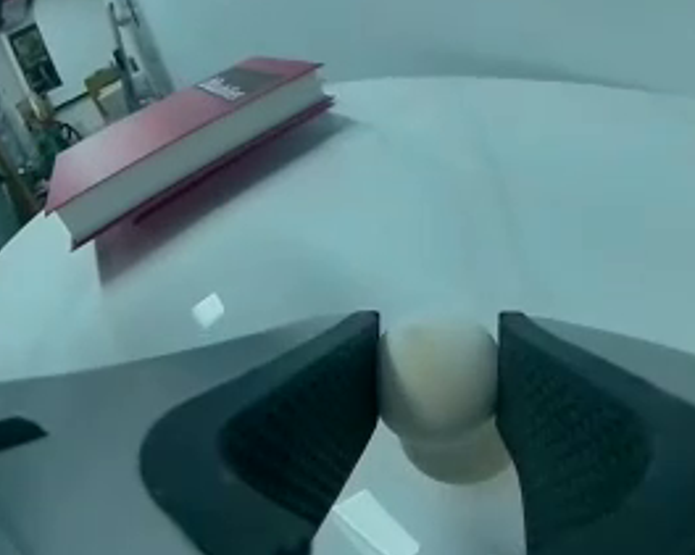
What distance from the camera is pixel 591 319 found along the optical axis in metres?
0.167

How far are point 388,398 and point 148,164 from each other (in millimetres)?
272

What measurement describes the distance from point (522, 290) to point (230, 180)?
11.07 inches

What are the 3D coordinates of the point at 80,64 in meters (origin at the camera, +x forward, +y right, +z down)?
(3.967, -3.288, -2.167)

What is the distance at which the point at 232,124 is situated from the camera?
31.8 centimetres

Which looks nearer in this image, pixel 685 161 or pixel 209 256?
pixel 685 161

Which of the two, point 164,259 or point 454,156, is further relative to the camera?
point 164,259

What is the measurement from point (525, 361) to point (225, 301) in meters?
0.202

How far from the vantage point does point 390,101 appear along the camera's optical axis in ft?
1.258

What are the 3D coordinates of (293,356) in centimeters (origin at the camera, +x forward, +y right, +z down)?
(9.6, -1.2, 1.8)

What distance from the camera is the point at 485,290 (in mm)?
200

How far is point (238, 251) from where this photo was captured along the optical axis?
0.291 meters

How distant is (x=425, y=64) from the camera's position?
447 mm

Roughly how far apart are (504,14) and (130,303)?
407mm

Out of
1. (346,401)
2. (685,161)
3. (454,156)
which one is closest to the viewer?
(346,401)

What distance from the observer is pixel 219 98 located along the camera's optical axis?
34.3 centimetres

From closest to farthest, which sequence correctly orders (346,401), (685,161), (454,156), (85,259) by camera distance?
(346,401) < (685,161) < (454,156) < (85,259)

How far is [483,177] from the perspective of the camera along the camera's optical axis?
256mm

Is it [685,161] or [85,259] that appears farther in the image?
[85,259]

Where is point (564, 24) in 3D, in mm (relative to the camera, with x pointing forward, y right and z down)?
(263, 189, -212)

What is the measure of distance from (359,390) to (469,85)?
1.139 feet

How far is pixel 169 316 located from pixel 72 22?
537.5 centimetres

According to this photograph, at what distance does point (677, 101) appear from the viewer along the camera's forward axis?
0.740 ft
